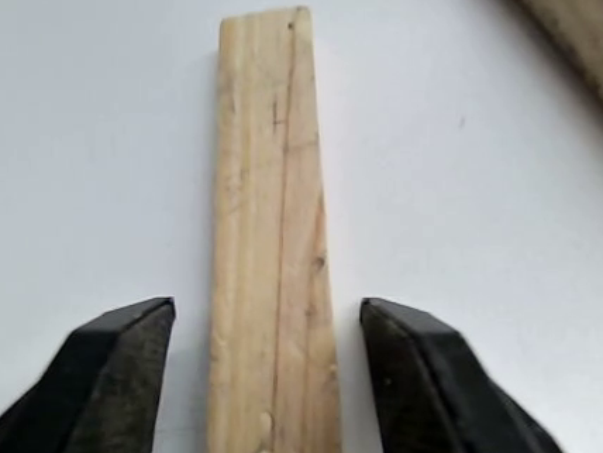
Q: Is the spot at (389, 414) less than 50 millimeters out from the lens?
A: No
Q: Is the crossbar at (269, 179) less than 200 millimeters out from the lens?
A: Yes
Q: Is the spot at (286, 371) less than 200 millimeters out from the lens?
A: Yes
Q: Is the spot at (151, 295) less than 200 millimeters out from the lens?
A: Yes
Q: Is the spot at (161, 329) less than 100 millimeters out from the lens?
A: Yes
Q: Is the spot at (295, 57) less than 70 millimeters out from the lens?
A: No
